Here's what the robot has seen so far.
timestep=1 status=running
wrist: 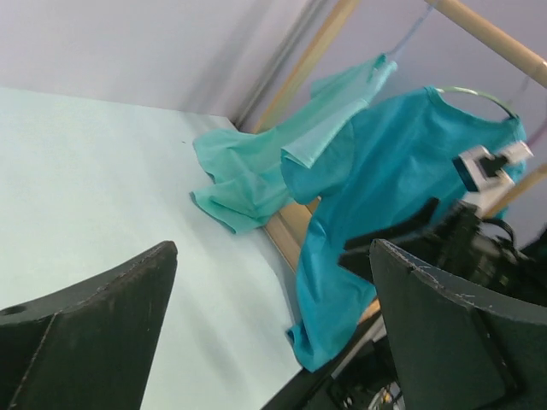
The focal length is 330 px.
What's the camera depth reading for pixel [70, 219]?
about 50.4cm
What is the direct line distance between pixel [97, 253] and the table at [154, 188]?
about 19.9cm
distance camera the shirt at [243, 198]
about 74.9cm
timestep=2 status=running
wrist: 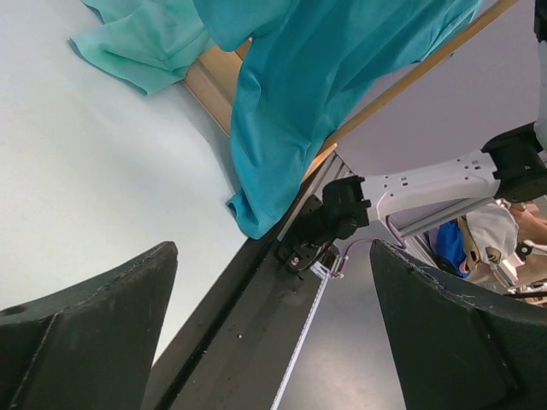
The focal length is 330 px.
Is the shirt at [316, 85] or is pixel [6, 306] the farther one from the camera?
the shirt at [316, 85]
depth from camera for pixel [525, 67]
about 62.0cm
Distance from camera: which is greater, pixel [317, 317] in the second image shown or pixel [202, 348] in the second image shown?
pixel [317, 317] in the second image shown
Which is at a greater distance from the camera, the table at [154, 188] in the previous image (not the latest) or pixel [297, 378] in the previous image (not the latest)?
the table at [154, 188] in the previous image (not the latest)
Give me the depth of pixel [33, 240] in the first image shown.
about 45.0cm
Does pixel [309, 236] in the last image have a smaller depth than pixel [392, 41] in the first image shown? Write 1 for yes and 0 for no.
1
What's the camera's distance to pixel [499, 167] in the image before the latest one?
about 31.0cm
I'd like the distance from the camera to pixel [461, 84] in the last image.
about 68.1cm
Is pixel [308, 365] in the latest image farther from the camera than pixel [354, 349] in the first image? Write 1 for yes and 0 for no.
0
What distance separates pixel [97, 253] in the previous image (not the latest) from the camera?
about 49.2cm
